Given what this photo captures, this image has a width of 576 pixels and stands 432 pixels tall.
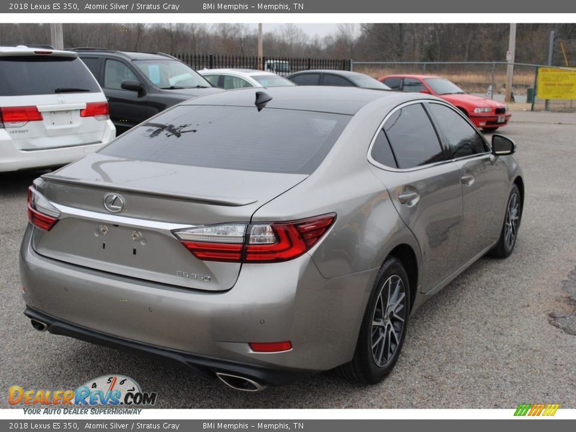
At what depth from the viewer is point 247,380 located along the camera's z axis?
2838 millimetres

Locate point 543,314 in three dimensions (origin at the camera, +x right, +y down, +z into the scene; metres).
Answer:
(1.83, 0.70, 4.55)

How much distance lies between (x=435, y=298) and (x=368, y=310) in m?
1.78

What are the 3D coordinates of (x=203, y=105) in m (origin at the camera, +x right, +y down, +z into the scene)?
(-0.54, -0.71, 4.09)

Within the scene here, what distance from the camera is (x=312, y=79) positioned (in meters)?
15.6

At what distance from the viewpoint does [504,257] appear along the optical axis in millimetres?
5828

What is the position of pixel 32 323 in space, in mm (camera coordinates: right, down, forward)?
(-1335, 560, 3324)

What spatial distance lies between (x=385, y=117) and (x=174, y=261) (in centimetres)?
164

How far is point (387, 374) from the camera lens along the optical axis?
3.54 m

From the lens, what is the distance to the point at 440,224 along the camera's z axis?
13.2 feet

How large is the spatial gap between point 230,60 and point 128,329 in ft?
76.6

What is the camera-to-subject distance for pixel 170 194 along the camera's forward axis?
2.88m

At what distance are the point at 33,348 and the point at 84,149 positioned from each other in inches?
186

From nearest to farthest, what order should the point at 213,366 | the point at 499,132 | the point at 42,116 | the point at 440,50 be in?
the point at 213,366, the point at 42,116, the point at 499,132, the point at 440,50

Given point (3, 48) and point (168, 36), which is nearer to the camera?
point (3, 48)

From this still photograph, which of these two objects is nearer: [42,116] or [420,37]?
[42,116]

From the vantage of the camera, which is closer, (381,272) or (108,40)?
(381,272)

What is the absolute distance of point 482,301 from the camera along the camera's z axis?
4781 millimetres

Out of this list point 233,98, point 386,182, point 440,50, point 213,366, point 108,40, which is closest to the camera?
point 213,366

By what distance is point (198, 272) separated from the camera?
110 inches

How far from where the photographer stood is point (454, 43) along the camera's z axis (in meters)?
62.6

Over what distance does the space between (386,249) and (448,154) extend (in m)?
1.39

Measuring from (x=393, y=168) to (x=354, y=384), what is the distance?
4.03ft
